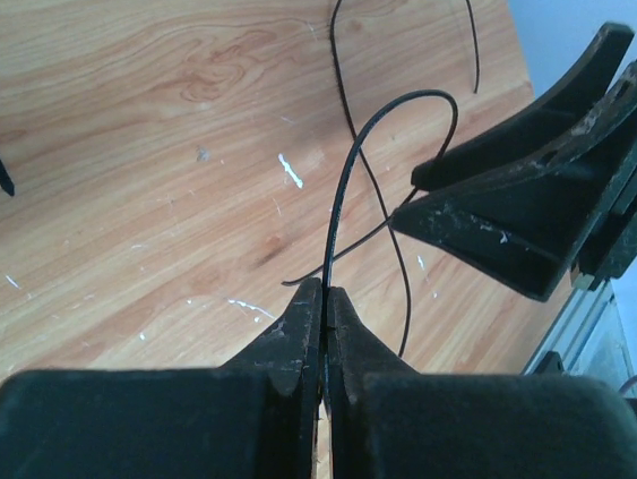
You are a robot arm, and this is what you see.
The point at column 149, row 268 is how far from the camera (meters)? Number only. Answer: 0.228
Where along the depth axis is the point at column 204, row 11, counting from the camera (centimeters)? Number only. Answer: 25.6
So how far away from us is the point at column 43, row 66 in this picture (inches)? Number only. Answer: 8.0
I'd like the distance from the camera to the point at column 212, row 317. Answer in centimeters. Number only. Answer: 24.8
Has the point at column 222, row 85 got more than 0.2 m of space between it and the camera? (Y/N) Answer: Y
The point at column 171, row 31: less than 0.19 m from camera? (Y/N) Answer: N
